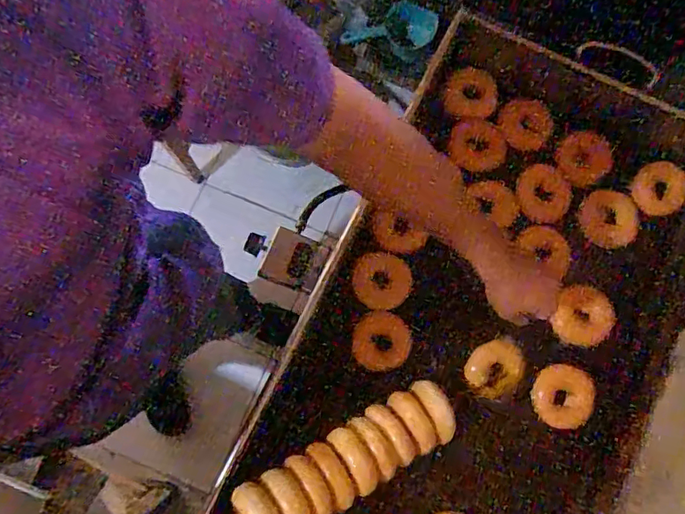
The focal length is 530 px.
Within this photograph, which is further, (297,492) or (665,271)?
(665,271)

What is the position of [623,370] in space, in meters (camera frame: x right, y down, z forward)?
(0.412, 0.166, 0.761)

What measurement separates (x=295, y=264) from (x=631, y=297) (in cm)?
54.6

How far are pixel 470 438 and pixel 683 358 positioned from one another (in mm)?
324

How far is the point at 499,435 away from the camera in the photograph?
2.610 feet

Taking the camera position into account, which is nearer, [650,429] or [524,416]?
[650,429]

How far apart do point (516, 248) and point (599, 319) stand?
0.166m

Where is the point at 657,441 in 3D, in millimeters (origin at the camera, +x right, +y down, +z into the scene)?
(431, 252, 710)

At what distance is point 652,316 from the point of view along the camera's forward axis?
762mm

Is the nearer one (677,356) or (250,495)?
(250,495)

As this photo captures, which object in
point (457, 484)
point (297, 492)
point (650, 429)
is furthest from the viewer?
point (457, 484)

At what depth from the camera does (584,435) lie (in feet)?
2.490

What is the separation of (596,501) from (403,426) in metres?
0.290

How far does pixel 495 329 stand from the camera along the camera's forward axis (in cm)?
84.2

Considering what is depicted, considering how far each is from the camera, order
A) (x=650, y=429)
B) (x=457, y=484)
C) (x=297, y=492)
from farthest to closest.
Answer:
(x=457, y=484)
(x=650, y=429)
(x=297, y=492)

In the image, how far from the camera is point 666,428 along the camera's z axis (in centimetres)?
70.8

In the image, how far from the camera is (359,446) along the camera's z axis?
68.2 centimetres

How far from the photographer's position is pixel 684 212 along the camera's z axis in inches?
30.15

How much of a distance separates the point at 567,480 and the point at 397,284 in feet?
1.227

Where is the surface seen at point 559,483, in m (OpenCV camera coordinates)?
(0.311, 0.325, 0.749)

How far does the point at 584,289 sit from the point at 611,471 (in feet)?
0.861

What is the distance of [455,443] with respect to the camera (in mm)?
814

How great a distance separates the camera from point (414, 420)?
2.373ft
